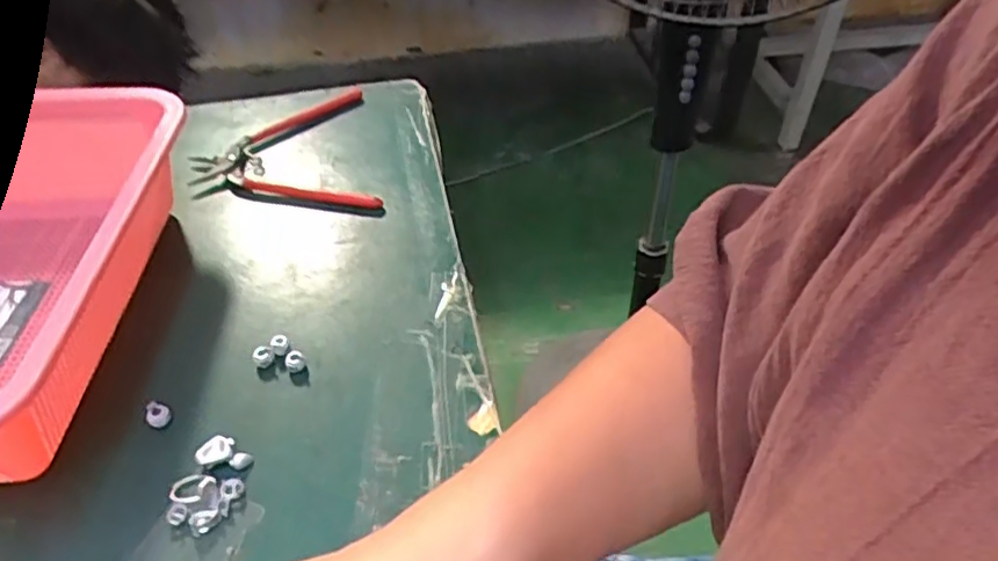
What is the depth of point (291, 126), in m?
0.511
